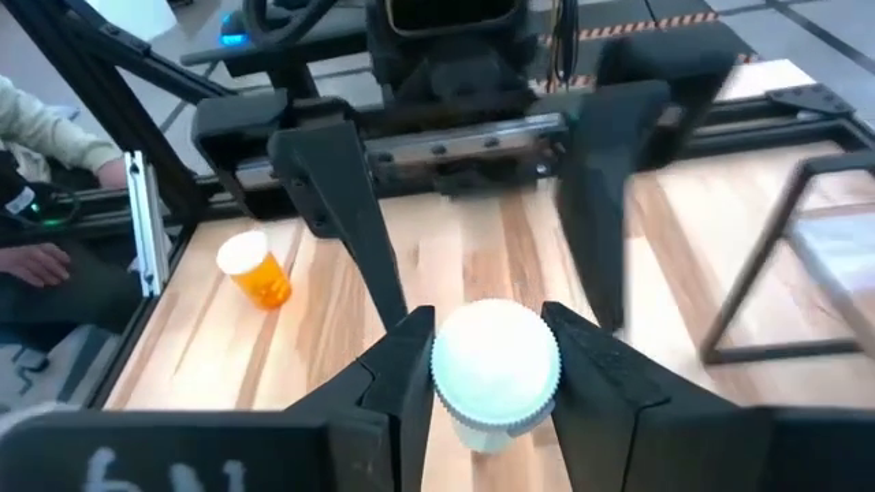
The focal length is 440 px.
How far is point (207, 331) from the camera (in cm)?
42.3
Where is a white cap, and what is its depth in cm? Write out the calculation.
Location: (496, 371)
Edges: (495, 299), (495, 429)
Apparent size = 429 - 299 = 130 px
Physical size ≈ 2.5 cm
Depth = focal length × physical size / apparent size = 440 × 2.5 / 130 = 8.5 cm
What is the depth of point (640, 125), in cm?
14.8
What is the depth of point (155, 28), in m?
3.635
